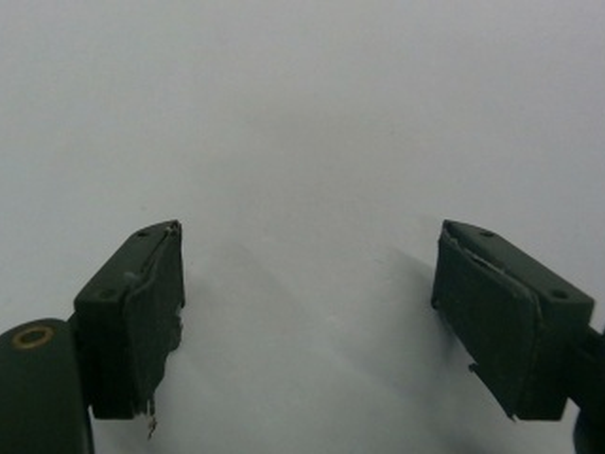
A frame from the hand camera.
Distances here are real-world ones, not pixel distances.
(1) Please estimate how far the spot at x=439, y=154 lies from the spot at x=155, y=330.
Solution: 4.2 inches
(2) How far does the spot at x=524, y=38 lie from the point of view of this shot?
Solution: 6.7 inches
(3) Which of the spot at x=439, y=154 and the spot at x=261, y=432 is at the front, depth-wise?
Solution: the spot at x=261, y=432
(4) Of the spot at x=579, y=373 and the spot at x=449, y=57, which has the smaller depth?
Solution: the spot at x=579, y=373
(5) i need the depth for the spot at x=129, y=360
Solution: 2.4 inches
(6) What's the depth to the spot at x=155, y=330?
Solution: 2.8 inches
